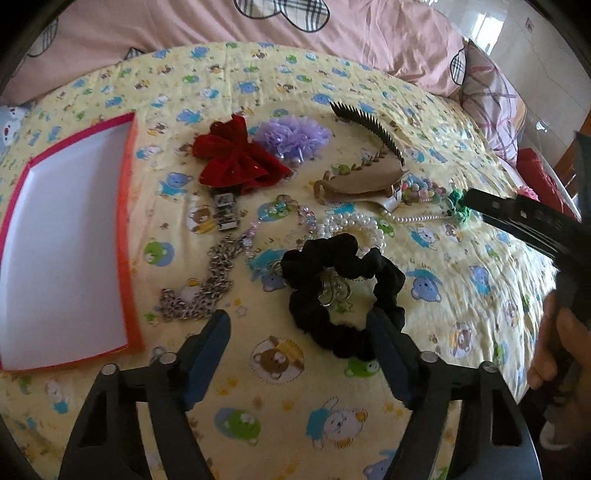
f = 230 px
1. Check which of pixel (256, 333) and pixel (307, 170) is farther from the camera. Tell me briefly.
It would be pixel (307, 170).
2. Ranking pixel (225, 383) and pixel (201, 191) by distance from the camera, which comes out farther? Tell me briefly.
Pixel (201, 191).
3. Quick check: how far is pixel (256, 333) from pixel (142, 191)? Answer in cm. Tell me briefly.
Roughly 15.1 centimetres in a straight line.
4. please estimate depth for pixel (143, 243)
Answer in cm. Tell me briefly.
About 13.8 centimetres.
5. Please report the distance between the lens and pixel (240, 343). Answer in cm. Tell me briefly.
The camera is 12.2 centimetres from pixel (240, 343).
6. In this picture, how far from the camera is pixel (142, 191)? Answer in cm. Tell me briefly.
Roughly 15.7 centimetres from the viewpoint.
